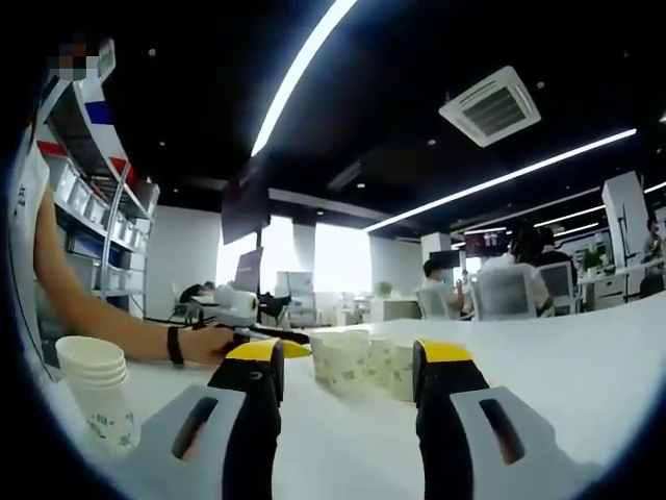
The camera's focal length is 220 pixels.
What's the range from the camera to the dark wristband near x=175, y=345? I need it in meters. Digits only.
0.26
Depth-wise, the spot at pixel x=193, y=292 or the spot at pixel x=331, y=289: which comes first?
spot at pixel x=193, y=292
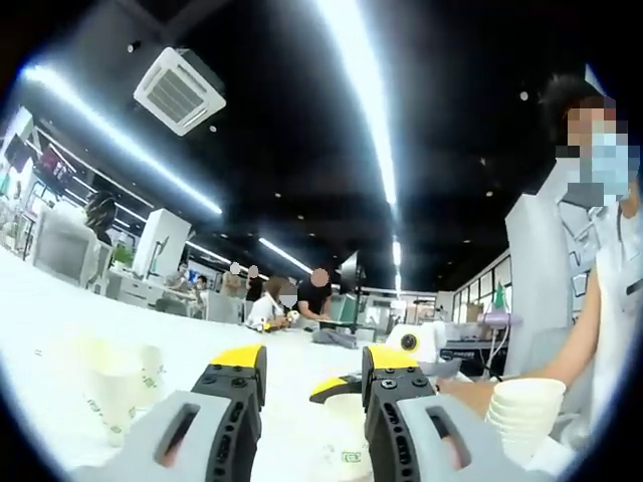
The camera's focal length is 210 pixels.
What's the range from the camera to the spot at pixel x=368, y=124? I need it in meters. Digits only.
1.83
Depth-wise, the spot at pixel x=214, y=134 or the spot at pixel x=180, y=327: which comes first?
spot at pixel x=180, y=327
